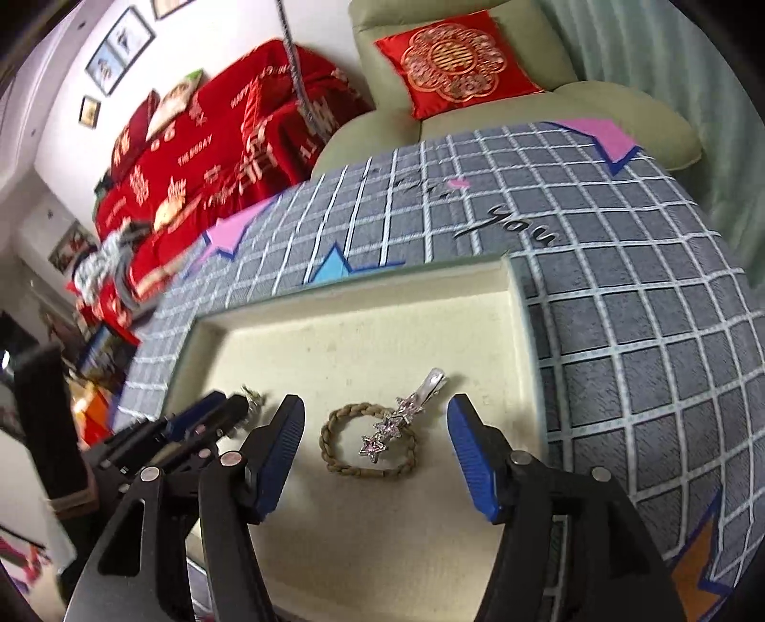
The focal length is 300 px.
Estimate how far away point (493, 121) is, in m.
0.528
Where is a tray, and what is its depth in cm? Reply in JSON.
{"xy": [346, 549], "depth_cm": 13.0}
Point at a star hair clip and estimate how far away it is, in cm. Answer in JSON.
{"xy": [410, 406], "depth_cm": 15.2}
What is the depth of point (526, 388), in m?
0.130
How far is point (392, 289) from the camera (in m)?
0.194
